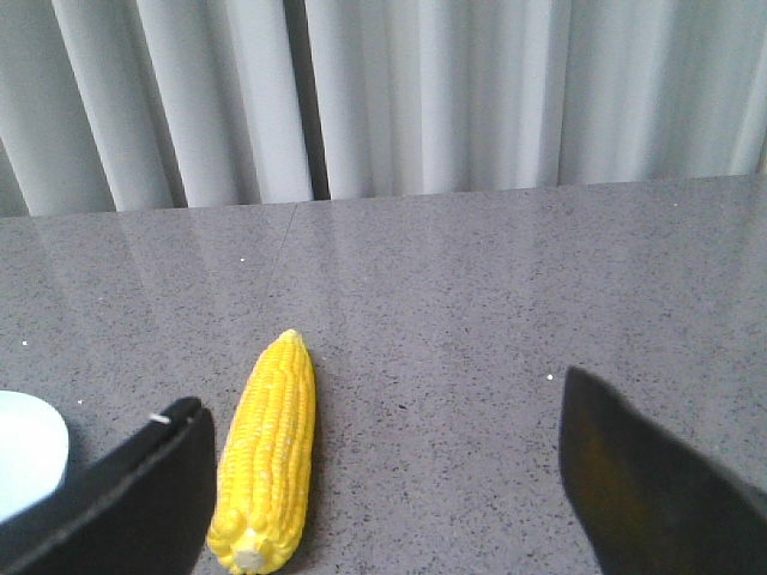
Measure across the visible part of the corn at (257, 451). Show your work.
Real span ≈ 4.6 cm
Edges: (225, 446), (309, 459)
Span in pixels = √((309 - 225)² + (459 - 446)²) = 85 px
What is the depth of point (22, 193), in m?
0.72
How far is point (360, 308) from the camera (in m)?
0.50
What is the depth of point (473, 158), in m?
0.71
